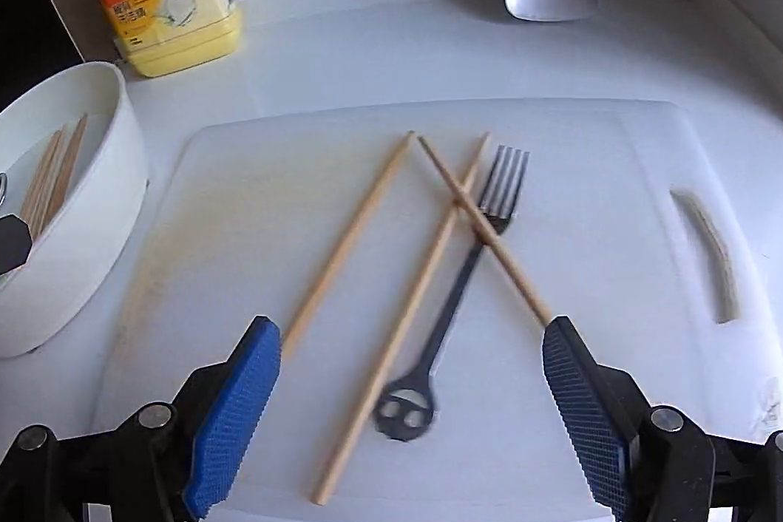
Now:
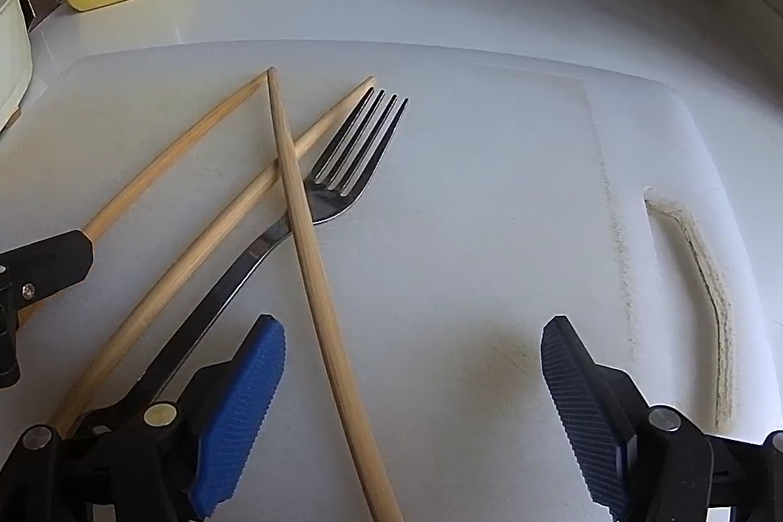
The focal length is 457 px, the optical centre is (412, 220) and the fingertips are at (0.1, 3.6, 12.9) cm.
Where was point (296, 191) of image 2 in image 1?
[480, 219]
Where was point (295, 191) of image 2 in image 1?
[479, 220]
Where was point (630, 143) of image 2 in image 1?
[656, 153]
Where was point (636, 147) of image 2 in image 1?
[661, 155]
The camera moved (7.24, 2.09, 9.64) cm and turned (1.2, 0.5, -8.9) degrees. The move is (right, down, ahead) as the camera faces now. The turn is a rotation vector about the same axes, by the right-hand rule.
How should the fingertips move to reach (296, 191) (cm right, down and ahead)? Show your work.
Match in image 1: (480, 219)
Lens distortion: small
Corrected for the turn = (480, 219) rotated by (-1.2, -0.5, 8.9) degrees = (475, 239)
Shift in x = 475 − 296 = 179 px
Pixels from centre = 475 − 412 = 63 px
Depth = (focal length × move right − pixels from centre × move ahead) / shift = (457 × 7.24 − 63 × 9.64) / 179 = (3308.68 − 607.32) / 179 = 2701.36 / 179 = 15.1 cm
Right of the camera = (x − centre x) × depth / focal length = (296 − 412) × 15.1 / 457 = -3.8 cm
Down from the camera = (y − centre y) × depth / focal length = (191 − 220) × 15.1 / 457 = -1.0 cm
From the fingertips = (right, down, depth) − fingertips = (-3.8, -1.0, 15.1) − (0.1, 3.6, 12.9) = (-3.9, -4.6, 2.2) cm
If I closed now, would that point be between the fingertips? no
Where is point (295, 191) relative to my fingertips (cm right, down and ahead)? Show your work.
Match in image 1: (479, 220)
Lens distortion: small
Corrected for the turn = (479, 220) rotated by (-1.2, -0.5, 8.9) degrees = (473, 240)
Shift in x = 473 − 295 = 178 px
Pixels from centre = 473 − 412 = 61 px
Depth = (focal length × move right − pixels from centre × move ahead) / shift = (457 × 7.24 − 61 × 9.64) / 178 = (3308.68 − 588.04) / 178 = 2720.64 / 178 = 15.3 cm
Right of the camera = (x − centre x) × depth / focal length = (295 − 412) × 15.3 / 457 = -3.9 cm
Down from the camera = (y − centre y) × depth / focal length = (191 − 220) × 15.3 / 457 = -1.0 cm
From the fingertips = (right, down, depth) − fingertips = (-3.9, -1.0, 15.3) − (0.1, 3.6, 12.9) = (-4.0, -4.6, 2.4) cm
If I closed now, would that point be between the fingertips? no
